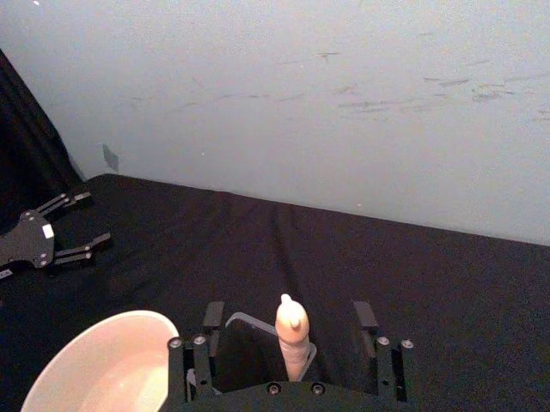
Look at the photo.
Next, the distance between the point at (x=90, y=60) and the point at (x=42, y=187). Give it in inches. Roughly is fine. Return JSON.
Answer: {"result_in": 18}
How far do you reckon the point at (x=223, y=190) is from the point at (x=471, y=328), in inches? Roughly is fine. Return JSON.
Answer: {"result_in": 18}
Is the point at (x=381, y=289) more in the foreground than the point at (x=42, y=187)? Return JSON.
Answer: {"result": true}
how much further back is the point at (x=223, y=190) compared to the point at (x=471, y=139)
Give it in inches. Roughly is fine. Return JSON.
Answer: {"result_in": 11}
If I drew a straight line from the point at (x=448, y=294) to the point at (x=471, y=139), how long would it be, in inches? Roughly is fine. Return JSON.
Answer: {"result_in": 6}
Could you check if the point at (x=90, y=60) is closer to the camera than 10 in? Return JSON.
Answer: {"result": false}
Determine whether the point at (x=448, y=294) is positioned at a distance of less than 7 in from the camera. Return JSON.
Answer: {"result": false}
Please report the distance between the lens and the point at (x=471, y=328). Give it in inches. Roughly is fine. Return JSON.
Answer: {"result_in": 12}
